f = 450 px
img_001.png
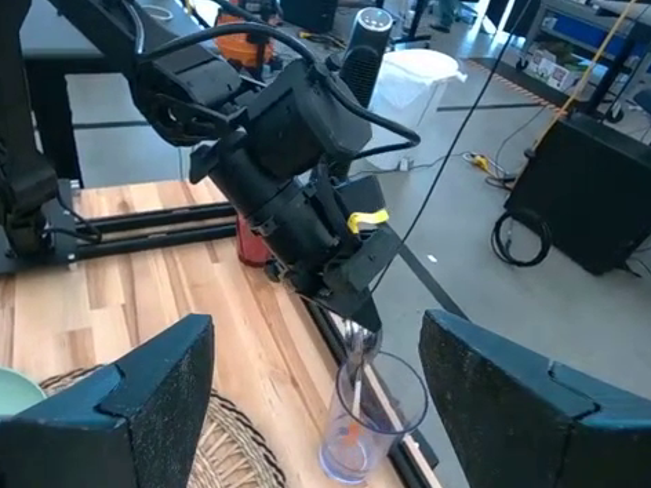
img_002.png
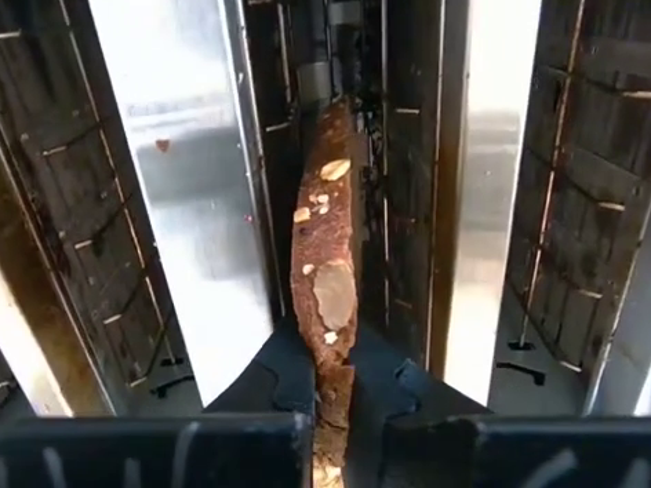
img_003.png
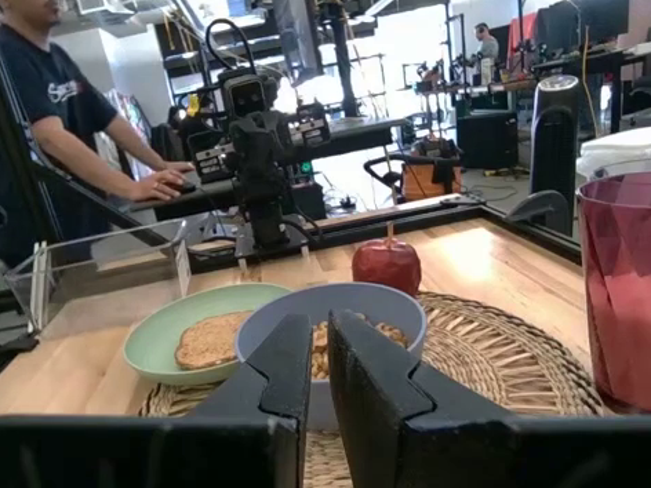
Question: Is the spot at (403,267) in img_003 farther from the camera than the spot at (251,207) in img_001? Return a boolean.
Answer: True

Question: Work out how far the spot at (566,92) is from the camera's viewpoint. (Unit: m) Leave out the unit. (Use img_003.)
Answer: 1.507

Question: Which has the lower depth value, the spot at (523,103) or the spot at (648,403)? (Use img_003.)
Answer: spot at (648,403)

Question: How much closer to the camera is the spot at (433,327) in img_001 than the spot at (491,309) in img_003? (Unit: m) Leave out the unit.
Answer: 0.390

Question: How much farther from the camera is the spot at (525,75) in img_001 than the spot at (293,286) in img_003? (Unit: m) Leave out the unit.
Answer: 3.494

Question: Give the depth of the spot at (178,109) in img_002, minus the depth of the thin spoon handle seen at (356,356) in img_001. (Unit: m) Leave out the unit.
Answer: -0.374

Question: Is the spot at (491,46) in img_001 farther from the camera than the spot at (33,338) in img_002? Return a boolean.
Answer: True

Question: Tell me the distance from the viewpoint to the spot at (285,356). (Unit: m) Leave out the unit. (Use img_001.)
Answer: 0.599

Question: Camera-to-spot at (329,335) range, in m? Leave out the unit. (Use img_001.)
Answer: 0.630

